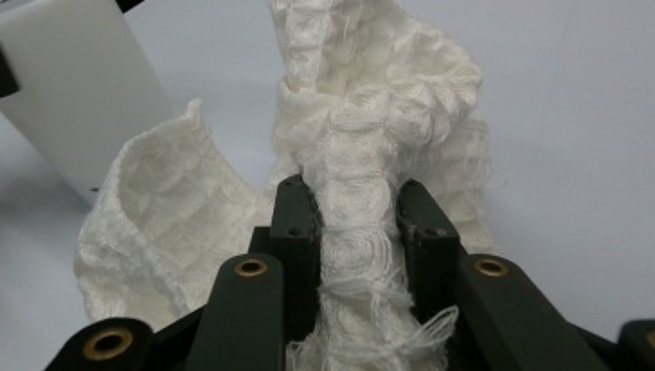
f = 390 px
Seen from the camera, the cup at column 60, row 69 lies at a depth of 19.9 centimetres.
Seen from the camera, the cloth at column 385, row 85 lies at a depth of 11.4 centimetres.
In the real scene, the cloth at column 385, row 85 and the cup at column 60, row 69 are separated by 18.2 centimetres, point to point.
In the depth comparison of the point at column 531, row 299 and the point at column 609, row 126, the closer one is the point at column 531, row 299.
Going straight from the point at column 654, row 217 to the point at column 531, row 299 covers 15.7 centimetres.
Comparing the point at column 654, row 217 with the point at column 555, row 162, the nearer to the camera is the point at column 654, row 217.
